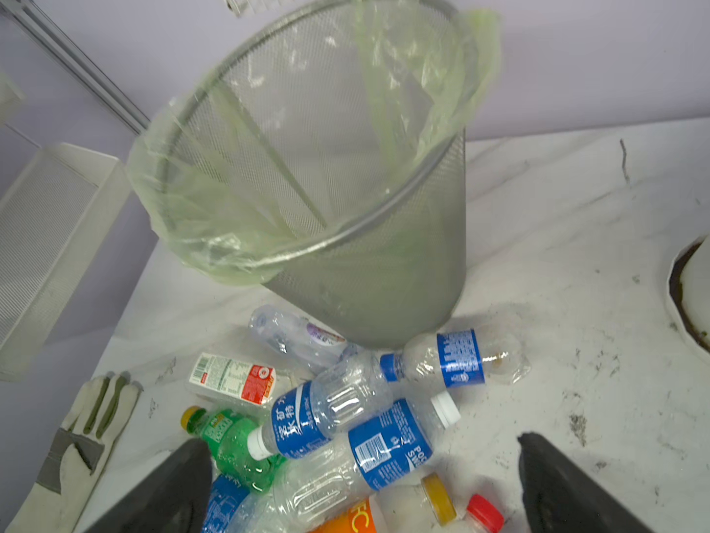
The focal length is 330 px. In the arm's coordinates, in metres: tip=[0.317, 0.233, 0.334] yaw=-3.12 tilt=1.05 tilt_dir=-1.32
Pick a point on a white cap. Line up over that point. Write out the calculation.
White cap: at (442, 402)
Going straight down, the gripper lands at: (465, 466)
Gap right in the image ≈ -0.011 m
Gap up in the image ≈ 0.055 m
Image right, in the arm's axes = (cos(yaw), sin(yaw)) = (cos(-3.12), sin(-3.12)) = (-1.000, -0.022)
Image up, in the arm's axes = (-sin(yaw), cos(yaw)) = (0.022, -1.000)
Move = gap right × image right + gap up × image up = -0.011 × (-1.000, -0.022) + 0.055 × (0.022, -1.000) = (0.012, -0.055) m
Goal = tip + move = (0.317, 0.233) + (0.012, -0.055) = (0.329, 0.178) m
Length of the move = √(0.012² + (-0.055)²) = 0.056 m
Lined up before the move (within 0.02 m)? 0.056 ≥ 0.02, so no
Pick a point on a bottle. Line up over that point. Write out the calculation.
Bottle: at (223, 428)
Going straight down, the gripper lands at: (465, 466)
Gap right in the image ≈ -0.274 m
Gap up in the image ≈ 0.040 m
Image right, in the arm's axes = (cos(yaw), sin(yaw)) = (cos(-3.12), sin(-3.12)) = (-1.000, -0.022)
Image up, in the arm's axes = (-sin(yaw), cos(yaw)) = (0.022, -1.000)
Move = gap right × image right + gap up × image up = -0.274 × (-1.000, -0.022) + 0.040 × (0.022, -1.000) = (0.275, -0.034) m
Goal = tip + move = (0.317, 0.233) + (0.275, -0.034) = (0.592, 0.199) m
Length of the move = √(0.275² + (-0.034)²) = 0.277 m
Lined up before the move (within 0.02 m)? 0.277 ≥ 0.02, so no
